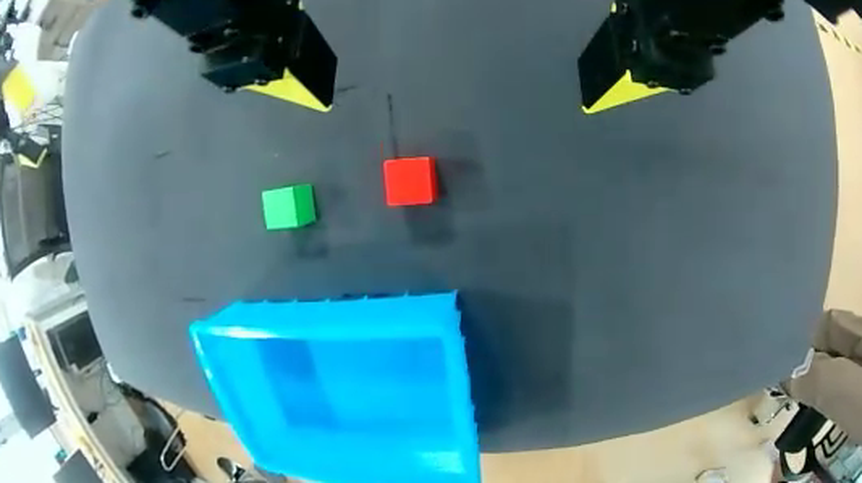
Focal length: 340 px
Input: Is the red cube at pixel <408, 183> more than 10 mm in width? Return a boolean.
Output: True
